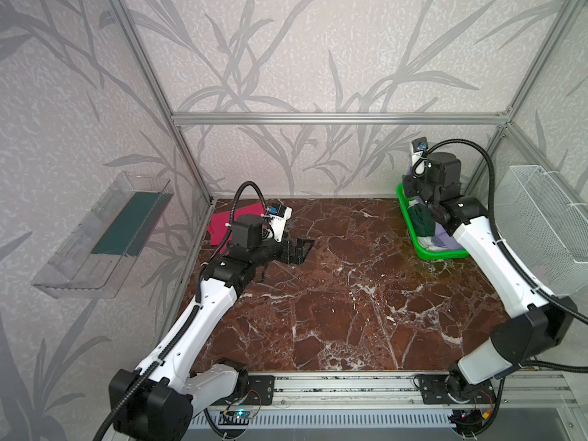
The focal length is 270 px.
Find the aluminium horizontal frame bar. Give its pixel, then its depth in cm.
(477, 118), 97.0 cm
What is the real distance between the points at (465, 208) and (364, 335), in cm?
51.9
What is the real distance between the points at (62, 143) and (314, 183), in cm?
82.8
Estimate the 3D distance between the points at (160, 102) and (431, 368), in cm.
119.9
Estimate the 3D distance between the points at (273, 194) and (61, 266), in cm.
79.7
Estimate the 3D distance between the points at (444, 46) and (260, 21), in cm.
55.1
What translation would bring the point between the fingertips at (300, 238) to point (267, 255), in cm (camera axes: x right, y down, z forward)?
-6.7, 3.2, -12.7
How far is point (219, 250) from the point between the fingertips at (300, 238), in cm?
24.2
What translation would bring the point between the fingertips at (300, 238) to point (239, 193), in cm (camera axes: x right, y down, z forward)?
-11.3, -11.0, -19.2
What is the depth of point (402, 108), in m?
0.969
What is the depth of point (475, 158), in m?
1.134
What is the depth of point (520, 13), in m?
0.756
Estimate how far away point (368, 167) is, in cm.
117.4
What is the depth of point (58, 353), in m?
0.580
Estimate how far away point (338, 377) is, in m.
0.786
